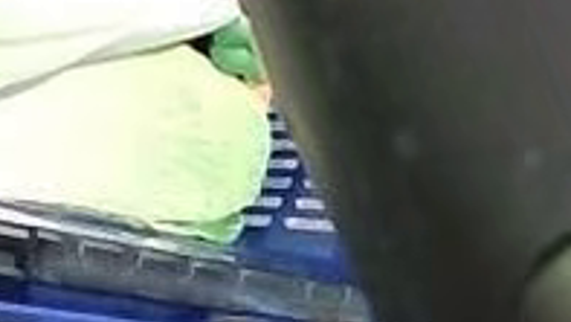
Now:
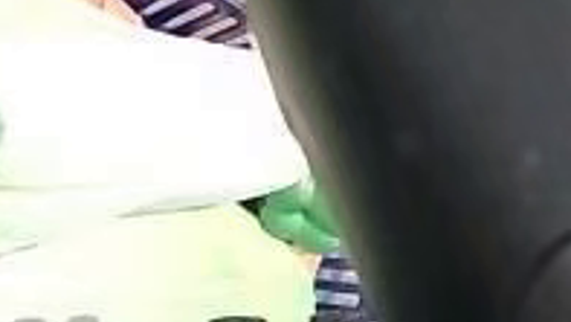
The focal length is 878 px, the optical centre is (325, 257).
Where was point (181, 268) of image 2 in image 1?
[144, 104]
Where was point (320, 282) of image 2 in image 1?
[271, 108]
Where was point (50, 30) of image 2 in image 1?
out of view
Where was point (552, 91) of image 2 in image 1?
on the gripper
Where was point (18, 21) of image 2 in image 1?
out of view
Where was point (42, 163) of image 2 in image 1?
[17, 17]
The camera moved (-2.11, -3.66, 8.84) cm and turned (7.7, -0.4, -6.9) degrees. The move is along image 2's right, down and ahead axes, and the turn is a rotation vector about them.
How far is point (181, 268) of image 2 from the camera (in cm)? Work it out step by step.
In image 1: (144, 104)
Lens distortion: small
Corrected for the turn = (144, 104) rotated by (-7.7, 0.4, 6.9) degrees = (165, 204)
Shift in y = 204 - 268 = -64 px
Pixels from centre = 204 - 257 = -53 px
Depth = (focal length * move down - pixels from centre * move ahead) / shift = (878 * (-3.66) - (-53) * 8.84) / (-64) = (-3213.48 - (-468.52)) / (-64) = -2744.96 / (-64) = 42.9 cm
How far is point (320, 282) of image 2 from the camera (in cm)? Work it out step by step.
In image 1: (271, 108)
Lens distortion: small
Corrected for the turn = (271, 108) rotated by (-7.7, 0.4, 6.9) degrees = (289, 222)
Shift in y = 222 - 282 = -60 px
Pixels from centre = 222 - 257 = -35 px
Depth = (focal length * move down - pixels from centre * move ahead) / shift = (878 * (-3.66) - (-35) * 8.84) / (-60) = (-3213.48 - (-309.4)) / (-60) = -2904.08 / (-60) = 48.4 cm
